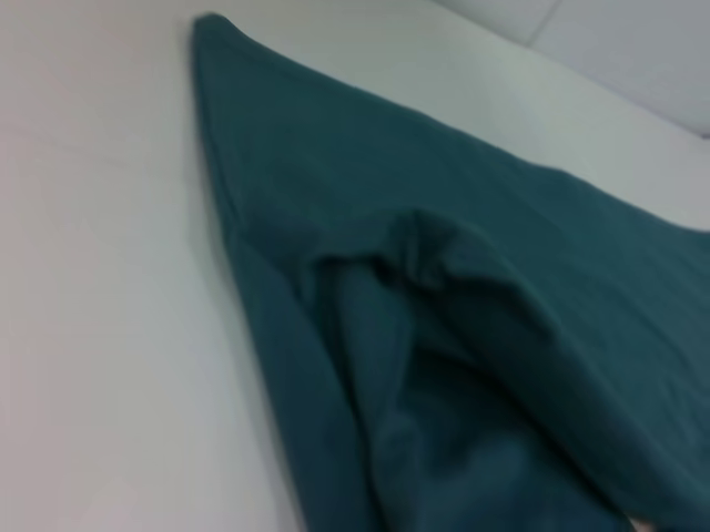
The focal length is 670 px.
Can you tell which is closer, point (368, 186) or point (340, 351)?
point (340, 351)

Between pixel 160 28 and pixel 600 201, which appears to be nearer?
pixel 160 28

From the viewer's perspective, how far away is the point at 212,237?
289 millimetres

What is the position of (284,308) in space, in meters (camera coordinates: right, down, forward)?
(-0.025, 0.015, 0.270)

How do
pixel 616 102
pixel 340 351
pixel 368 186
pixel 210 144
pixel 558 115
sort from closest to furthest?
pixel 340 351
pixel 210 144
pixel 368 186
pixel 558 115
pixel 616 102

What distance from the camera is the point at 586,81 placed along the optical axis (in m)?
0.911

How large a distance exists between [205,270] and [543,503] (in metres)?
0.160

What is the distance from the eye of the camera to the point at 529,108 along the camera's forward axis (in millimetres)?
691

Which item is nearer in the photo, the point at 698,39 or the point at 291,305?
the point at 291,305

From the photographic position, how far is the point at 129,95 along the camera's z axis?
1.111 ft

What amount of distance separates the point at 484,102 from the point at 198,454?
1.655 ft

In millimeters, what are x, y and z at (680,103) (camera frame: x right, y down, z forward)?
(489, -246, 1003)

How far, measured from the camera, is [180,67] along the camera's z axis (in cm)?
38.8

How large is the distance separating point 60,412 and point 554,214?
1.292 feet

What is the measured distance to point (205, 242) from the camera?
285 mm

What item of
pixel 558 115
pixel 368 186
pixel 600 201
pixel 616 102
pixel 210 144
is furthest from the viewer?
pixel 616 102

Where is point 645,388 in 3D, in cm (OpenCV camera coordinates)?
(16.2, 6.5, 37.3)

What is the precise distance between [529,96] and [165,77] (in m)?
0.465

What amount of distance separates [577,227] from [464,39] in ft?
1.136

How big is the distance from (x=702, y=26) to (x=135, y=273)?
93.2 cm

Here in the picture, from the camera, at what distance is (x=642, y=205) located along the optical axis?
2.066 feet

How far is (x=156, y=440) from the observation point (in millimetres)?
205

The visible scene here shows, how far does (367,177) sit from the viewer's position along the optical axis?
0.398m
